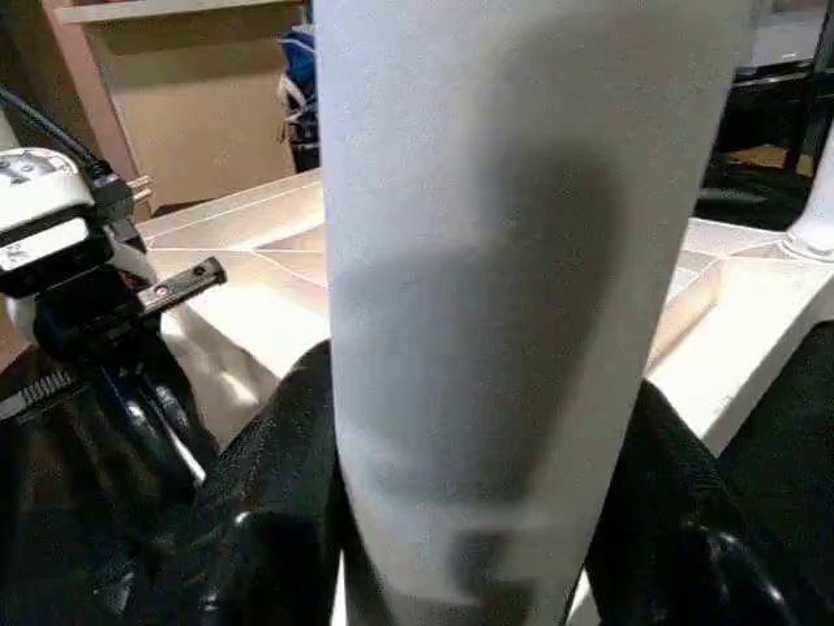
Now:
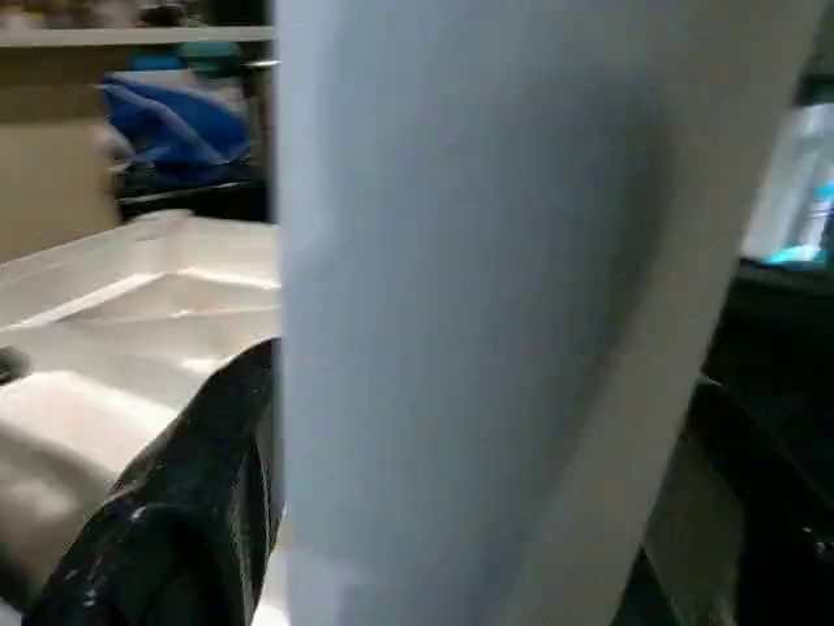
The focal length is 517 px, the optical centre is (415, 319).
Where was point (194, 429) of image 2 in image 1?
on the gripper
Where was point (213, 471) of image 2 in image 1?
on the gripper
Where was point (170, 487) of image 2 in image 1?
on the gripper
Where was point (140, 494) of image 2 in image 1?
on the gripper
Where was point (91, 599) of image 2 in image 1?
on the gripper
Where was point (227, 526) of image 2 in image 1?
on the gripper
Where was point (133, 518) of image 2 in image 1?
on the gripper
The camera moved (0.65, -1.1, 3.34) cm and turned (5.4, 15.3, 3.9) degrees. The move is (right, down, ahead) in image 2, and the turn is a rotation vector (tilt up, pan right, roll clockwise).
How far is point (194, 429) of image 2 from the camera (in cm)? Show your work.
In image 1: it moves with the camera, so can't triangulate
Estimated depth ≈ 6.2 cm
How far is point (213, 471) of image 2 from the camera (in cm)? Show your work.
In image 1: it moves with the camera, so can't triangulate
Estimated depth ≈ 5.6 cm
